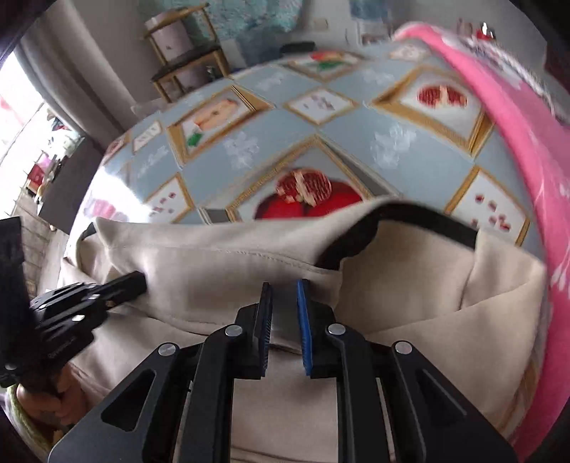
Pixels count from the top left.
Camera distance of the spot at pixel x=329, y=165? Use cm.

Roughly 17.5 cm from the viewpoint.

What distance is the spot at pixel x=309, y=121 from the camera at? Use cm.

Roughly 20.5 cm from the viewpoint.

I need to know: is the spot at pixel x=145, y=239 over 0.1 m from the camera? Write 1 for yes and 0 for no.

1

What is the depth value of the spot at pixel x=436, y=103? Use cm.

The camera is 15.6 cm from the spot at pixel x=436, y=103.

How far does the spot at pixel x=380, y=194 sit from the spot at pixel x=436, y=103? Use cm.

That's roughly 14.0 cm.

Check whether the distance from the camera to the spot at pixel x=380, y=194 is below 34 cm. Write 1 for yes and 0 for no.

1

